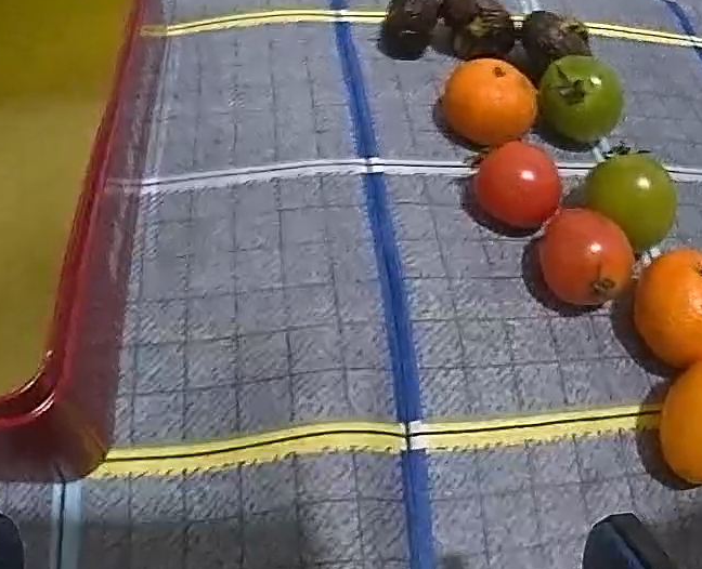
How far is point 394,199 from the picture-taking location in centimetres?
24.3

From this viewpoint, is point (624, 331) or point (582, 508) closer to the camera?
point (582, 508)

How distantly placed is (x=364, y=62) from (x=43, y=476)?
22.1 centimetres

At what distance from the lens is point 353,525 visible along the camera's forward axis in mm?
173

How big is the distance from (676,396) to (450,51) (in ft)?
0.64

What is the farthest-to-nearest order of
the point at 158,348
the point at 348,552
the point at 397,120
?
the point at 397,120, the point at 158,348, the point at 348,552

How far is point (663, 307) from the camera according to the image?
19.4cm

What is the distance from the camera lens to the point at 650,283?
0.656ft

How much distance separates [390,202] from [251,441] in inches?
4.07

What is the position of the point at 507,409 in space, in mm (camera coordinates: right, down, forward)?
(48, 38, 197)

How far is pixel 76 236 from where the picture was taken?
0.16m

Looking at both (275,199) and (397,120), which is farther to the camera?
(397,120)

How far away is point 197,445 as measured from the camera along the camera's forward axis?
18.4 cm

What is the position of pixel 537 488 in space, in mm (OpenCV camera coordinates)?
(55, 59, 183)

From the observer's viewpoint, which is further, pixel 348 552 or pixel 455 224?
pixel 455 224

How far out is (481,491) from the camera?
0.595 ft

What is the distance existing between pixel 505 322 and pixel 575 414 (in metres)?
0.04

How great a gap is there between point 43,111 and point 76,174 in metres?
0.05

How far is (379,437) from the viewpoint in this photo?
7.41 inches

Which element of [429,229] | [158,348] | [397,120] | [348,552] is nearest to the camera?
[348,552]

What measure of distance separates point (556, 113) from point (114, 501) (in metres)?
0.22

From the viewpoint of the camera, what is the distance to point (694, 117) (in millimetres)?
295

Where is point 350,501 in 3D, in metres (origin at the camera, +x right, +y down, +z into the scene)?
(0.000, 0.060, 0.177)
